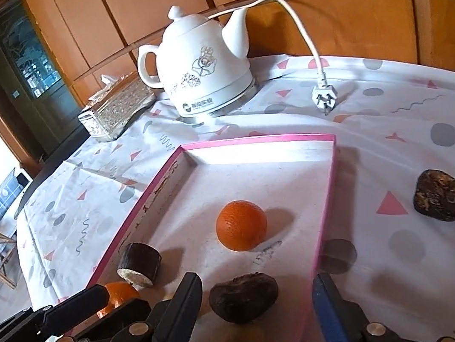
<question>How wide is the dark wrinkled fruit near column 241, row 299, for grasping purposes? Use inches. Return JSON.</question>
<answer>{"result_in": 1.1}</answer>
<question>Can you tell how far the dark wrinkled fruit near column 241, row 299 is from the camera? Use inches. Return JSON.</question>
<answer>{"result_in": 5.8}</answer>
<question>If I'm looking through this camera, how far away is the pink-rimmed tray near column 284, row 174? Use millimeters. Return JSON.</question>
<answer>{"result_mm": 250}</answer>
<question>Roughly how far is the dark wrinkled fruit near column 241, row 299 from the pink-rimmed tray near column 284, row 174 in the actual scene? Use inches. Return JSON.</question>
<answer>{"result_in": 5.5}</answer>
